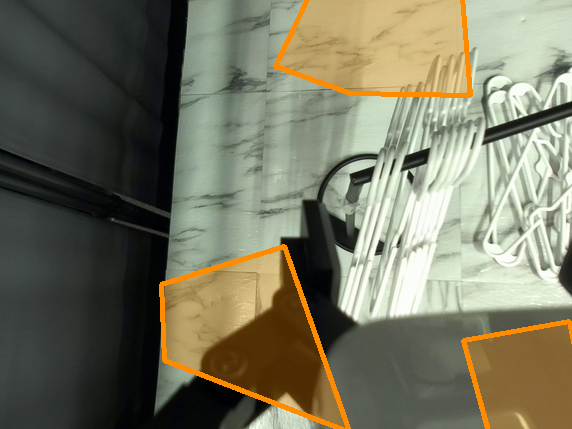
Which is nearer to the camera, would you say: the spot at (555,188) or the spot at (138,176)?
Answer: The spot at (555,188).
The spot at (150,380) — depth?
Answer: Approximately 79.8 cm.
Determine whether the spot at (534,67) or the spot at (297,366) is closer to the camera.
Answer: The spot at (297,366).
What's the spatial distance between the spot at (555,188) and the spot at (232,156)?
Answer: Approximately 49.3 cm.
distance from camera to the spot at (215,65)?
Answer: Approximately 77.9 cm.
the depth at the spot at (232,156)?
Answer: Approximately 74.2 cm.
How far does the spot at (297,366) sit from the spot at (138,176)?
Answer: Approximately 79.8 cm.
